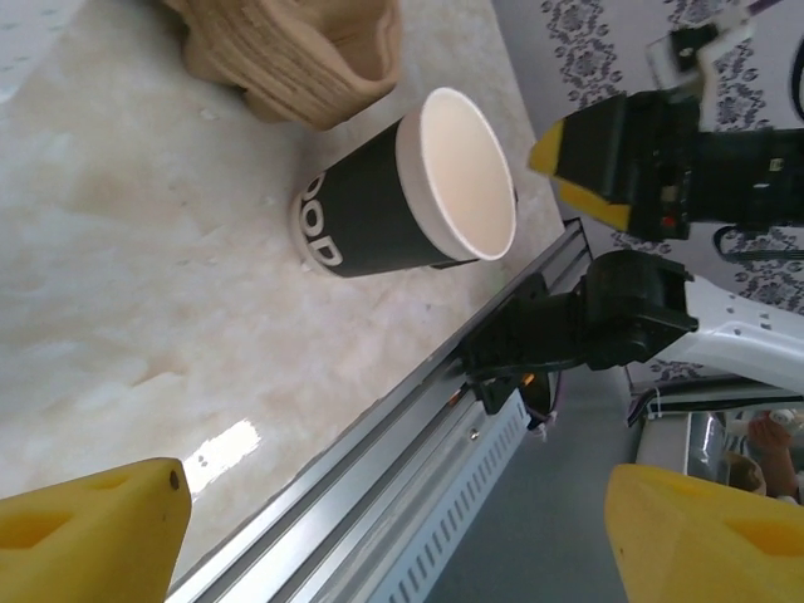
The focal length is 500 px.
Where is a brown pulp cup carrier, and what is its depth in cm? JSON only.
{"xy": [310, 62], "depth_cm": 21.7}
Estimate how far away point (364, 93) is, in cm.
23.9
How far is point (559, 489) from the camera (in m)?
0.507
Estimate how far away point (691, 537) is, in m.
0.069
